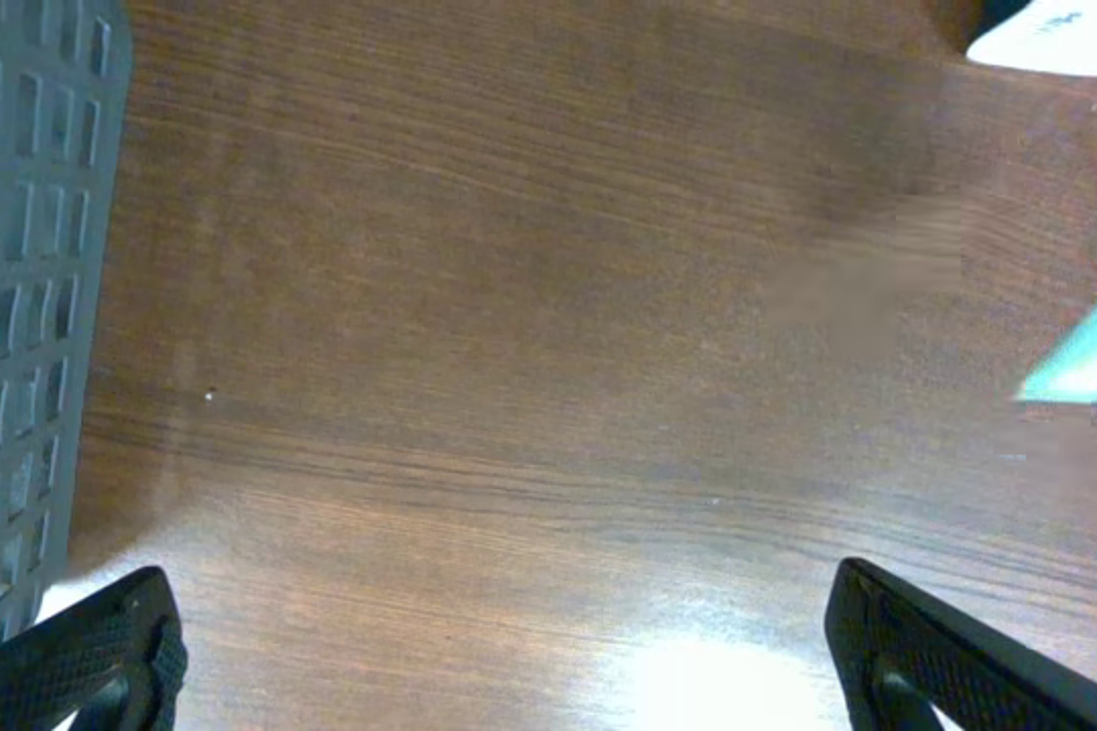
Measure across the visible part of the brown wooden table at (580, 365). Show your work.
Real span ~ 50.3 cm
Edges: (94, 365), (1033, 365)
Span in the image = 1033 - 94 = 939 px
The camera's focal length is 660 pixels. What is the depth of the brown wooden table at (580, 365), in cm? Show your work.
Depth = focal length * real span / span in the image = 660 * 50.3 / 939 = 35.4 cm
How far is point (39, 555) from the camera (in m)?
0.323
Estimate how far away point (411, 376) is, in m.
0.345
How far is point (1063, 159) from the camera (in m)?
0.341
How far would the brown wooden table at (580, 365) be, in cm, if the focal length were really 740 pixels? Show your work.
Depth = focal length * real span / span in the image = 740 * 50.3 / 939 = 39.6 cm
